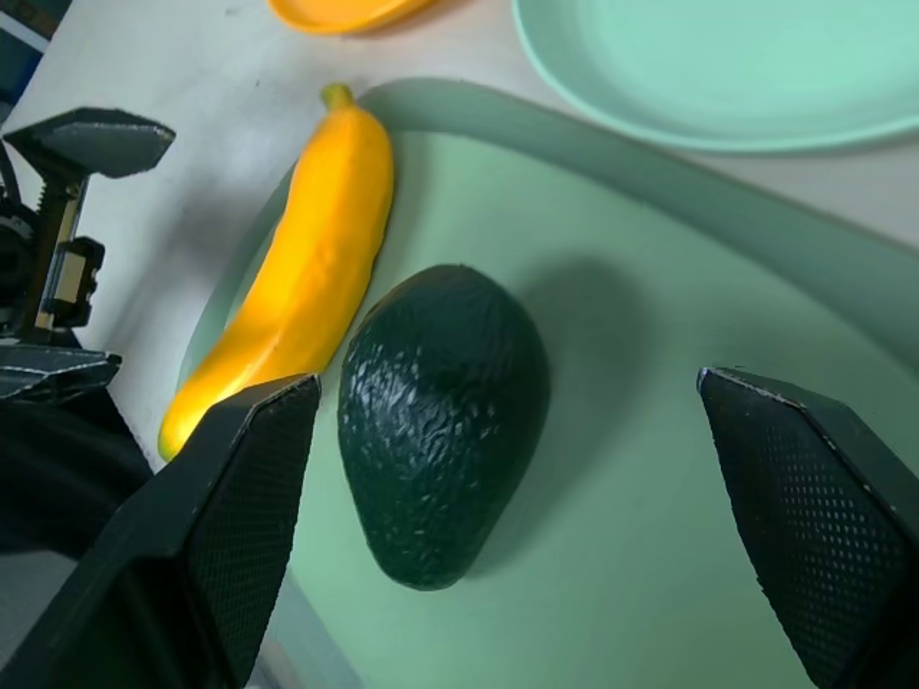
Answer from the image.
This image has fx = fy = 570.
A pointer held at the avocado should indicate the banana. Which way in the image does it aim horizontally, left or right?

left

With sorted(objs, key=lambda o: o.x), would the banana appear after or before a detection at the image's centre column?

before

